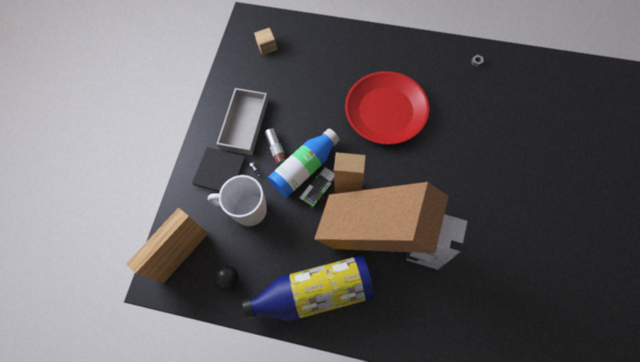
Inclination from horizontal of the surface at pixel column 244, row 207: 0 degrees
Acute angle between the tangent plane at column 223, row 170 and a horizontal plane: 0 degrees
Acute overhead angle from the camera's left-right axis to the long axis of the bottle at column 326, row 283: 14 degrees
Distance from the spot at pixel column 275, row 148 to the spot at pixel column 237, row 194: 11 cm
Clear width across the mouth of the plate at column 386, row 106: 15 cm
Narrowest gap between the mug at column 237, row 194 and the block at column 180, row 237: 4 cm
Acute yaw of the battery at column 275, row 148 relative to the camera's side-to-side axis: 69 degrees
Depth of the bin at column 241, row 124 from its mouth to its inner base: 2 cm
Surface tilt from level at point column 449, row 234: 0 degrees
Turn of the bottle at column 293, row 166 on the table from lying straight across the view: 45 degrees
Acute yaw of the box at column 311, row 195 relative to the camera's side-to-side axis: 53 degrees
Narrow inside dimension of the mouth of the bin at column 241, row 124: 6 cm
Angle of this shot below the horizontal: 69 degrees
